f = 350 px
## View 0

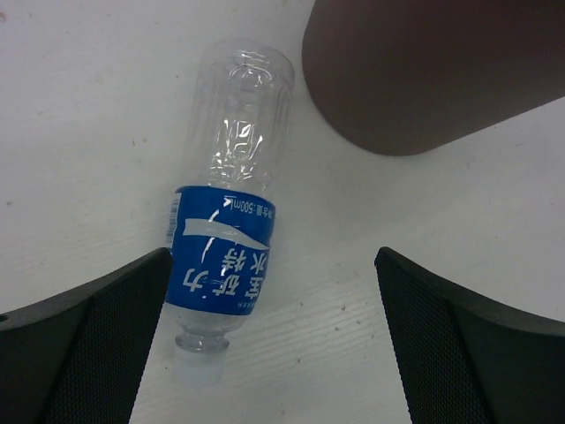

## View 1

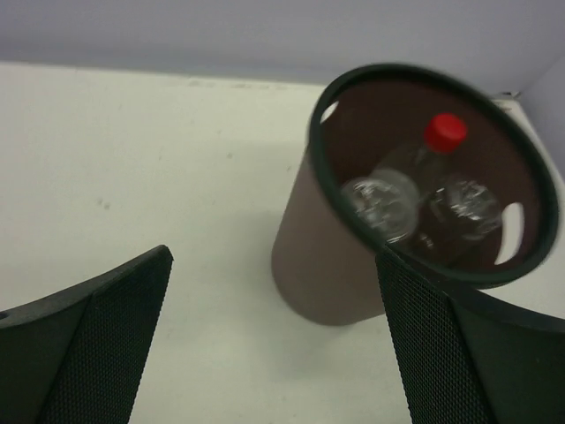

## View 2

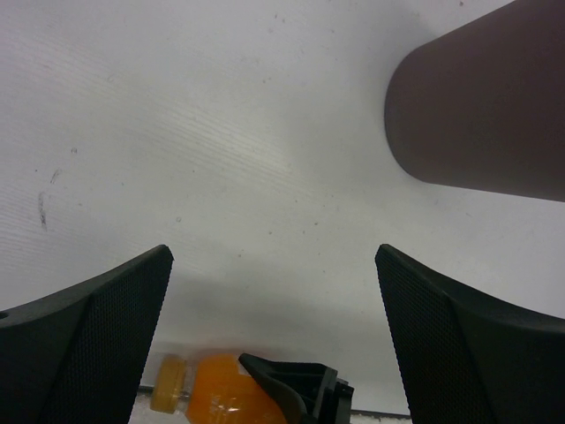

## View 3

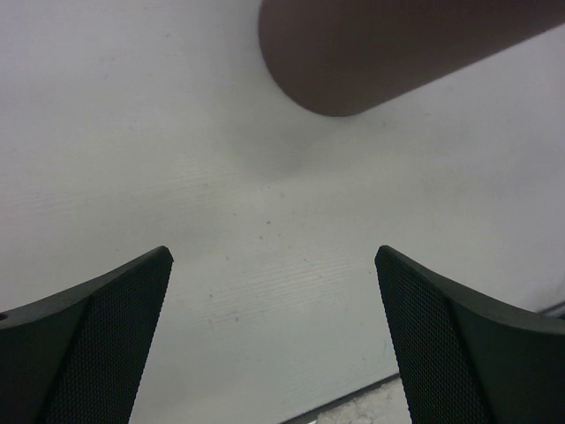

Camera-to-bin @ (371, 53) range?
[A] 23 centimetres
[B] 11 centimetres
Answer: A
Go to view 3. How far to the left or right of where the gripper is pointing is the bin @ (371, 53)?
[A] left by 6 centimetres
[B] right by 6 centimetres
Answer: B
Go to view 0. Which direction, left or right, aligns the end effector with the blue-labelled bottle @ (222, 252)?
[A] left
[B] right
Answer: A
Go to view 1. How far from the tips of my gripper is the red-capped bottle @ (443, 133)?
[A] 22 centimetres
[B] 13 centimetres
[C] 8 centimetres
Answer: A
